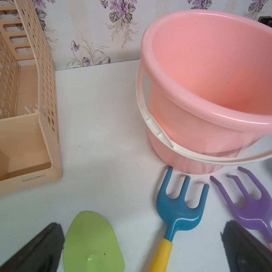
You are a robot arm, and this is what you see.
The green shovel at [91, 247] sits 23 centimetres from the camera.
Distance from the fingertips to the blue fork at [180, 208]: 18 centimetres.
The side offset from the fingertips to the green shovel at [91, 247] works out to 7 centimetres left.
